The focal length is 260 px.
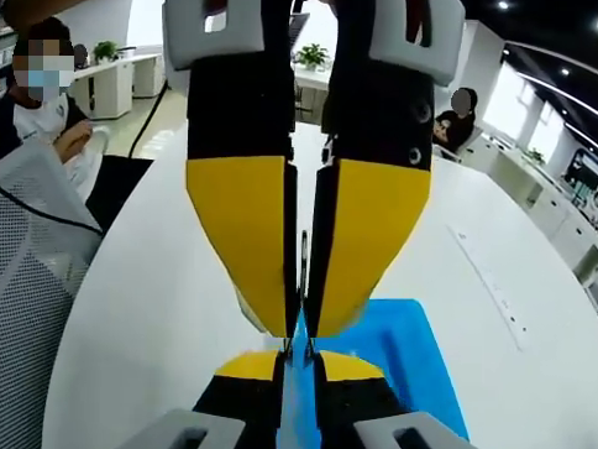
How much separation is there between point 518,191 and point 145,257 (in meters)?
3.292

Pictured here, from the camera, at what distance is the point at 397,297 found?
11.81 inches

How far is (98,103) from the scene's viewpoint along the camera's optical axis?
2.319m

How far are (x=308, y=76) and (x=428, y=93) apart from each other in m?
2.496

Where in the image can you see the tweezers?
[303,256]

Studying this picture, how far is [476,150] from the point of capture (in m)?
2.763

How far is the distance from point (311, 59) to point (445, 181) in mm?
2765

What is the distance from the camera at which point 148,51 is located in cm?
309.4

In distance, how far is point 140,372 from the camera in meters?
0.166

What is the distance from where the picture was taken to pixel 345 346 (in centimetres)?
23.0

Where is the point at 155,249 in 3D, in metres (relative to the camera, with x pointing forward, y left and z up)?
(0.277, 0.171, -0.028)

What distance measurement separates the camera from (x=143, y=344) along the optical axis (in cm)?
18.8

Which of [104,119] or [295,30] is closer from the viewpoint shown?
[295,30]

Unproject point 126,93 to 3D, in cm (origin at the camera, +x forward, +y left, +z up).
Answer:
(252.1, 221.8, 170.8)

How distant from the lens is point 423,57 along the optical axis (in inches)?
1.79

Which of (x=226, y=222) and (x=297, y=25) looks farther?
(x=297, y=25)

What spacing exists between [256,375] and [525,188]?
128.74 inches

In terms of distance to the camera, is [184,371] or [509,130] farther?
[509,130]
